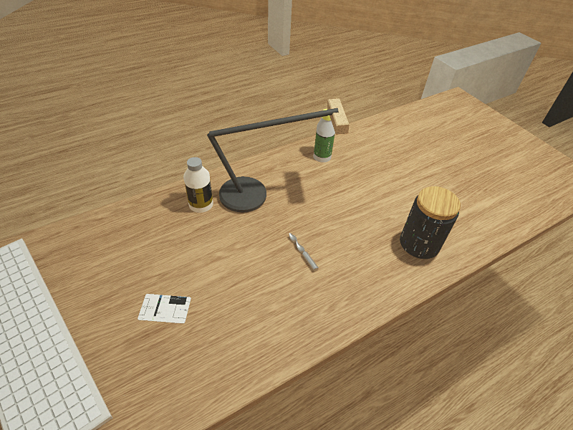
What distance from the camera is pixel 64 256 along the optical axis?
0.821 metres

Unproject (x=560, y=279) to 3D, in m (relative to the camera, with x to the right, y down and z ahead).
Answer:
(1.235, 0.289, 1.835)

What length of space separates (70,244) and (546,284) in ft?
6.203

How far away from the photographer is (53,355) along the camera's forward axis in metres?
0.670

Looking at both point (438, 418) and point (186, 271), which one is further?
point (438, 418)

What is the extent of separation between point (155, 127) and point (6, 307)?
6.175 ft

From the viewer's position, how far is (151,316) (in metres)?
0.742

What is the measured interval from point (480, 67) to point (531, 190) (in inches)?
69.18

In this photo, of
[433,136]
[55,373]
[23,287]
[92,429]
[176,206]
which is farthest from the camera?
[433,136]

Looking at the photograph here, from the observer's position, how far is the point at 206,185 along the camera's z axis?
87.1cm

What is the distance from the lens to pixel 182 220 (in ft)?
2.952

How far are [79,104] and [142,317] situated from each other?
2.298 m

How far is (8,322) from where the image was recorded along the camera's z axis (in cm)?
70.5

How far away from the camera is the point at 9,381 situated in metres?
0.639

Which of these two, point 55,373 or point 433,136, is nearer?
point 55,373

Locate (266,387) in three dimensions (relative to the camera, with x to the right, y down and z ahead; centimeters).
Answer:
(-3.3, 28.2, 66.7)

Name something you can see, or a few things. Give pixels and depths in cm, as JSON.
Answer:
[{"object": "bottle", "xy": [324, 140], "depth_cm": 100.0}, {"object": "card", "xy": [165, 308], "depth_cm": 75.3}]

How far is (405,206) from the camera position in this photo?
0.960 metres
